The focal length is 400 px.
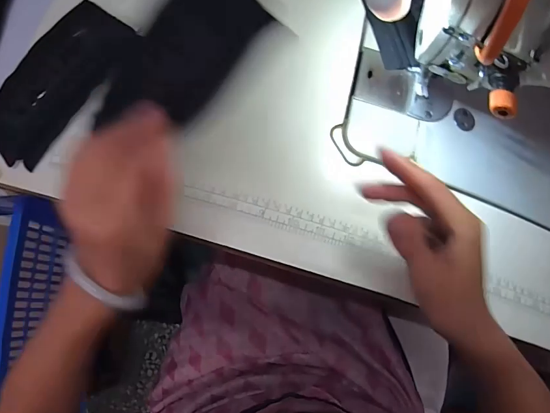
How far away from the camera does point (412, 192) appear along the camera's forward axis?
0.27 metres

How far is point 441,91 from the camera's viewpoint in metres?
0.37

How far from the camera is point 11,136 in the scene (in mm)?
367

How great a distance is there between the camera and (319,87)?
14.61 inches

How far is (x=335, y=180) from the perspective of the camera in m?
0.36

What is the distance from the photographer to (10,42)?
453 millimetres

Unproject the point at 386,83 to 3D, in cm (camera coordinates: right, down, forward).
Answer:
(11.3, -12.3, 37.7)

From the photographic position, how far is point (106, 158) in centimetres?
23.4

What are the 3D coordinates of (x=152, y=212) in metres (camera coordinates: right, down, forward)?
(-0.076, 0.003, 0.243)

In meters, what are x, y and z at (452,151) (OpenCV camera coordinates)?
(0.174, -0.057, 0.362)

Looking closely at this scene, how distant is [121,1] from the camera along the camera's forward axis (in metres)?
0.40

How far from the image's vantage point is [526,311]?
32.8 centimetres
